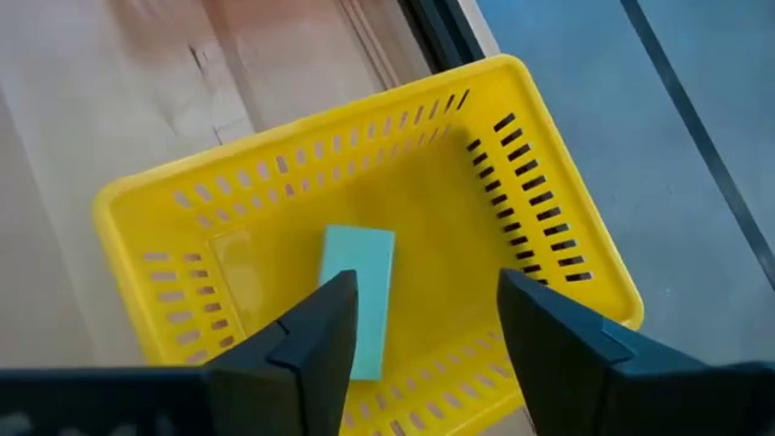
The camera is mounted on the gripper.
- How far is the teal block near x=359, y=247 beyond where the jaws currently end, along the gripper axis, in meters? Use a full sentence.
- Depth-wise, along the approach, the teal block near x=359, y=247 lies in front of the fingers by 0.054m.
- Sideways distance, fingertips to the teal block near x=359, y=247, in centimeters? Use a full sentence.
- Centering the tool tip on the teal block near x=359, y=247 calls for a sideways translation of 2.6cm left.
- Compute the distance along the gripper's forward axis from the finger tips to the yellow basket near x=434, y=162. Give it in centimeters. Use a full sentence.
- The forward offset of the yellow basket near x=434, y=162 from the gripper's fingertips along the approach axis is 9.7cm.
